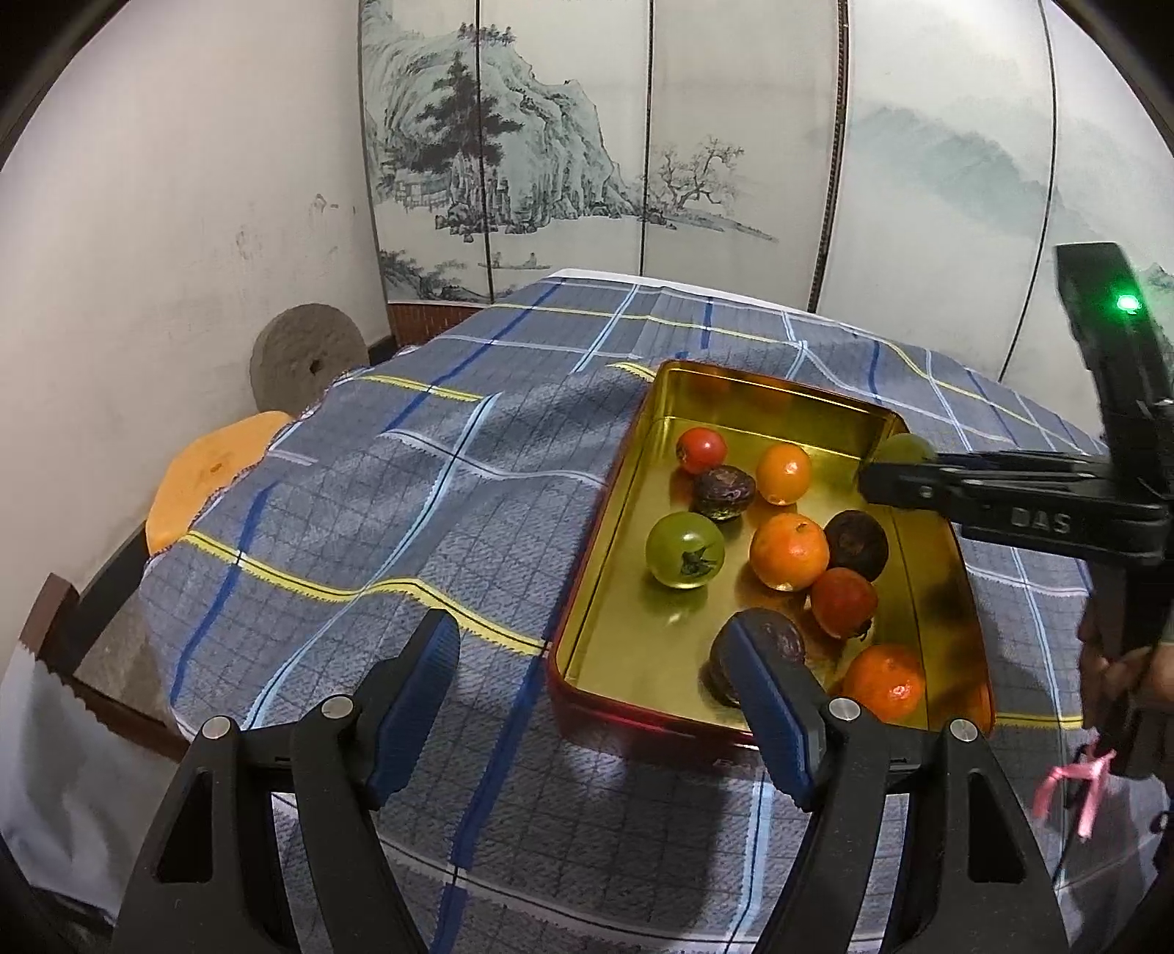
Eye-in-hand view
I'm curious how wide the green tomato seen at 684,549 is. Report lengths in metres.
0.037 m
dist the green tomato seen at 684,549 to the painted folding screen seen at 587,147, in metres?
1.192 m
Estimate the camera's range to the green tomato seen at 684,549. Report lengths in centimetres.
19.5 cm
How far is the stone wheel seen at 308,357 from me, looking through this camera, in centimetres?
124.9 cm
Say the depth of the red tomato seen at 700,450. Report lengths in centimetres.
25.8 cm
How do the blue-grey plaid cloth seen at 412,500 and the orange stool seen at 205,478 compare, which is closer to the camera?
the blue-grey plaid cloth
